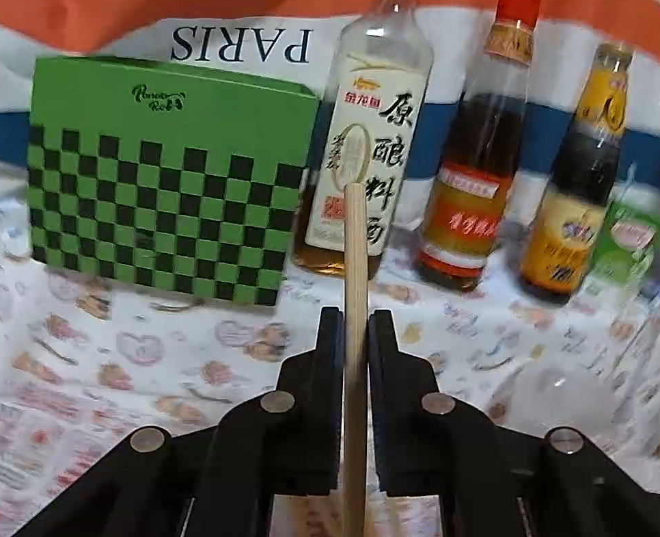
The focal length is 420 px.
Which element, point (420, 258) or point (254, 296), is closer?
point (254, 296)

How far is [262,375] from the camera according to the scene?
1.039 feet

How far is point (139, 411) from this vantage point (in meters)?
0.32

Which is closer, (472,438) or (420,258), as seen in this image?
(472,438)

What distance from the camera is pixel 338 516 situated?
277 millimetres

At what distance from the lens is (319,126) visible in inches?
11.44

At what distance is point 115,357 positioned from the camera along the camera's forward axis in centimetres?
29.3

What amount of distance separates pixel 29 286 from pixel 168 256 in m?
0.13

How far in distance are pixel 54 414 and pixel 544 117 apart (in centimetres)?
49.1

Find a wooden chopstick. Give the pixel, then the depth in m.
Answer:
(354,248), 0.117 m

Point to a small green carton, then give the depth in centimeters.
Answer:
[626,248], 34.8 centimeters

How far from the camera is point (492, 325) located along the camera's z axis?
32.5 cm

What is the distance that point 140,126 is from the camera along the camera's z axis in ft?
0.67

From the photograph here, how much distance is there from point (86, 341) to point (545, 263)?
1.276ft

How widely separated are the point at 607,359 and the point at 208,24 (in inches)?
19.92

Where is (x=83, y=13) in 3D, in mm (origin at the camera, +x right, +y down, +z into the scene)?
(-188, -179, 228)

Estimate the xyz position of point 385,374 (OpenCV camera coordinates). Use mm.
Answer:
(12, 23, 89)

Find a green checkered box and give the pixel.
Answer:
(169, 180)

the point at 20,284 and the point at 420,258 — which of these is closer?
the point at 20,284

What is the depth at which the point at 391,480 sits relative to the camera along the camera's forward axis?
0.215 feet
